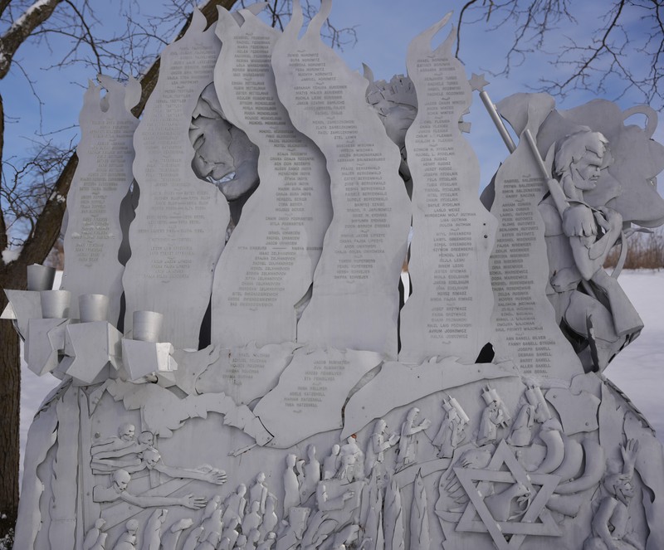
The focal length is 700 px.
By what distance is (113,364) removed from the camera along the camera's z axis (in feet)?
16.8

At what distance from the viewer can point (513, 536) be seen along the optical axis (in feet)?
16.1

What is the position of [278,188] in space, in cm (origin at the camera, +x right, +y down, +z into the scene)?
(-44, -70, 565)

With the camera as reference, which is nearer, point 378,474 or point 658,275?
point 378,474

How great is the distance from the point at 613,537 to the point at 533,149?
2924 millimetres

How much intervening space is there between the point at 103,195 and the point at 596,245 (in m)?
4.01

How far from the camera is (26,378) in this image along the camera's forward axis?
9.99 meters

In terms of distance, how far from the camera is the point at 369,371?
5227mm

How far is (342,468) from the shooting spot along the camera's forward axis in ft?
16.5

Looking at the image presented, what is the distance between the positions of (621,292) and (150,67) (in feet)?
18.1

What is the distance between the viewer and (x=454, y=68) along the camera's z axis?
5.59 m

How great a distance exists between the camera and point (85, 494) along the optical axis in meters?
5.32

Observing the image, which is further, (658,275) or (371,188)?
(658,275)

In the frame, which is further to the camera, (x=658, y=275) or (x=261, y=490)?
(x=658, y=275)

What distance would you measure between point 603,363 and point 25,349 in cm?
435

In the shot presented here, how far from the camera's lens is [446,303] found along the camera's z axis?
530 cm

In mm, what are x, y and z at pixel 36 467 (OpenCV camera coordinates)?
(-2276, 1486, 5363)

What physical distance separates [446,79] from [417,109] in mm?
352

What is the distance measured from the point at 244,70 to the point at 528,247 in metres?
2.77

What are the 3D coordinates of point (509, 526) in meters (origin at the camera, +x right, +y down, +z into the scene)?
(1.25, 1.78, 4.92)

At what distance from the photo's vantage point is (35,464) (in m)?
5.34
